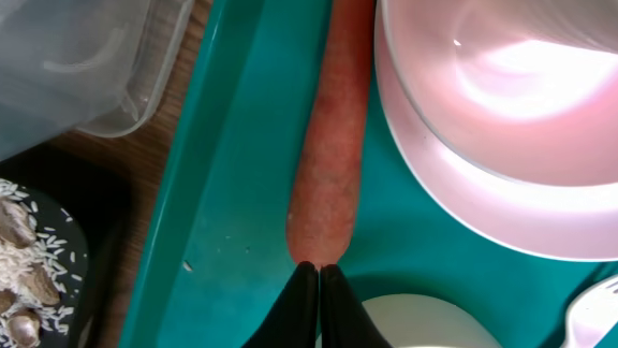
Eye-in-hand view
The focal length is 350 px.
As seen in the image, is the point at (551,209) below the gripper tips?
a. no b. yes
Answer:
a.
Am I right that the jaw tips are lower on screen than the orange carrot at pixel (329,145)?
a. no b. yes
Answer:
b.
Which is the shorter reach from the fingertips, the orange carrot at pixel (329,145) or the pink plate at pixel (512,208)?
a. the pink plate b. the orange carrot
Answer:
b.
